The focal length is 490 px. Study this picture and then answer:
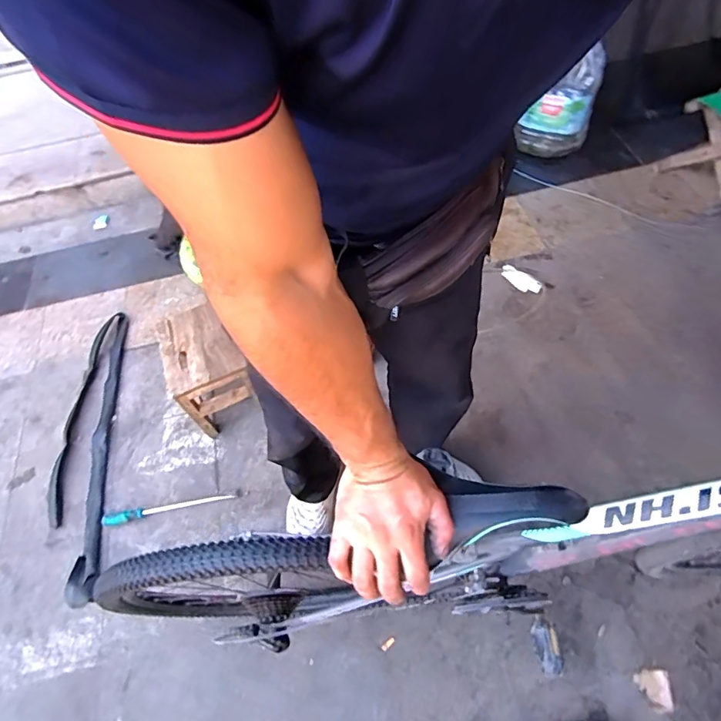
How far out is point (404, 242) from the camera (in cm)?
51.8

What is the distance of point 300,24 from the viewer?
193 millimetres

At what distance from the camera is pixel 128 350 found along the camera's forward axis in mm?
1642

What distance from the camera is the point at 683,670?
1033 millimetres

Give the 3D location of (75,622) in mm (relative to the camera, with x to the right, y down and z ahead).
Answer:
(-700, 643, 1200)

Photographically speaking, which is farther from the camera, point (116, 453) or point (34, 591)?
point (116, 453)

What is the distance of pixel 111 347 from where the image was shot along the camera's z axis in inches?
65.01

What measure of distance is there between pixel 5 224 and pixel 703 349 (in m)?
2.59

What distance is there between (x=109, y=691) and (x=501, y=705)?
2.847 feet

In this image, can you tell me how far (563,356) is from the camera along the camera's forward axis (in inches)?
58.57

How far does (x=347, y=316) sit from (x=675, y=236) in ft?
5.80

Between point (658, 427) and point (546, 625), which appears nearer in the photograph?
point (546, 625)

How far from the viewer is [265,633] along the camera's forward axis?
0.86 m

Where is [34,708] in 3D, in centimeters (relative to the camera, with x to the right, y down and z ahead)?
(-74.1, 79.0, 110.9)

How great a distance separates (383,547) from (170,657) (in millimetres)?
948

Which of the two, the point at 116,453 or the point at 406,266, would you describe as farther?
the point at 116,453

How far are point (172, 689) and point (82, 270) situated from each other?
1520 mm

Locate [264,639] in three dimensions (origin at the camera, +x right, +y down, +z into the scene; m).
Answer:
(-0.169, 0.491, 0.859)

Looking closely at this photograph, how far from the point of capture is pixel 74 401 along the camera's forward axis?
5.020ft

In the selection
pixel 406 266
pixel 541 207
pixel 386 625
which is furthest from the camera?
pixel 541 207

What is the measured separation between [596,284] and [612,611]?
96.8 centimetres

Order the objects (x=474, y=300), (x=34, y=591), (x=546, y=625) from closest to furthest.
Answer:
(x=474, y=300) → (x=546, y=625) → (x=34, y=591)

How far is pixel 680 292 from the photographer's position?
158.8 cm
